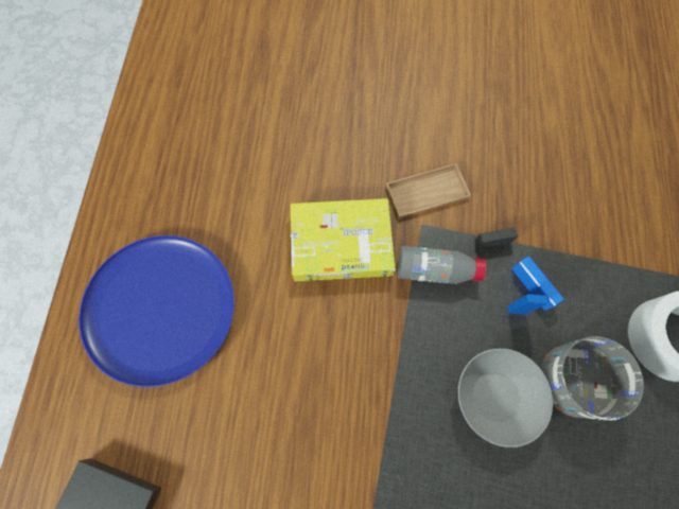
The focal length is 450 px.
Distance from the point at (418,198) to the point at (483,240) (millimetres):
113
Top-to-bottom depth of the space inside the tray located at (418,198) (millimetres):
8
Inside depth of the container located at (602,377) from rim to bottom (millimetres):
56
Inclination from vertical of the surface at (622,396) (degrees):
1
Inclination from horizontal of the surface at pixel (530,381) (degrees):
48
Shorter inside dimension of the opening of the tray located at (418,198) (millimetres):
52
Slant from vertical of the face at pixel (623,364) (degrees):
1
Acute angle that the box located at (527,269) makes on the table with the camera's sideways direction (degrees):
57
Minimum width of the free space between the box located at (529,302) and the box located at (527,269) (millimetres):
20
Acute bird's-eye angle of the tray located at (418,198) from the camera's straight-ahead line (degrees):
71
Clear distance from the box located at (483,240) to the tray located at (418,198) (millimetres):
63
